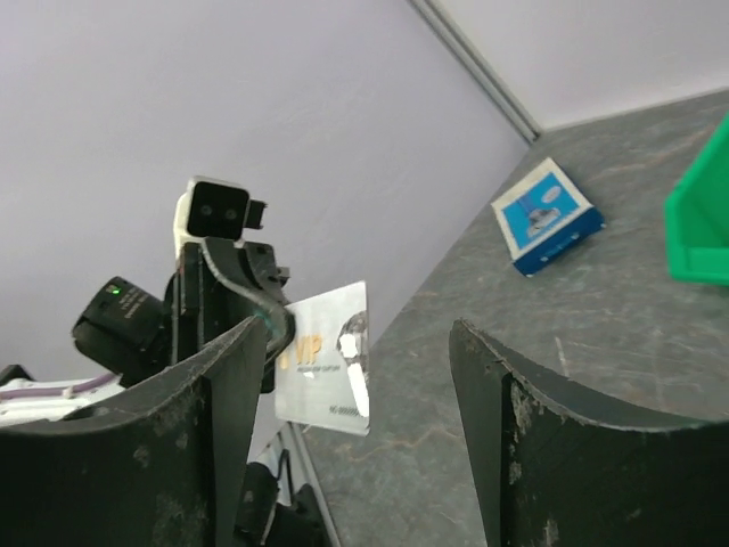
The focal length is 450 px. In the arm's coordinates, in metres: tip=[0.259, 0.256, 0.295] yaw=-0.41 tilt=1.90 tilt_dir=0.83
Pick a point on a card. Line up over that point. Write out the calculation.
Card: pixel (322, 370)
Going straight down, the gripper lands: below the image
Offset right in the image ≈ -0.035 m
Offset up in the image ≈ 0.026 m
Image right, in the arm's axes = (cos(yaw), sin(yaw)) = (cos(-0.41), sin(-0.41)) = (0.917, -0.399)
Image up, in the arm's axes = (-sin(yaw), cos(yaw)) = (0.399, 0.917)
Move = offset right × image right + offset up × image up = -0.035 × (0.917, -0.399) + 0.026 × (0.399, 0.917) = (-0.022, 0.038) m
New position = tip + move = (0.259, 0.256) + (-0.022, 0.038) = (0.237, 0.294) m
Length of the move = √((-0.022)² + 0.038²) = 0.044 m
Lined up already (within 0.02 m)? 0.044 ≥ 0.02, so no
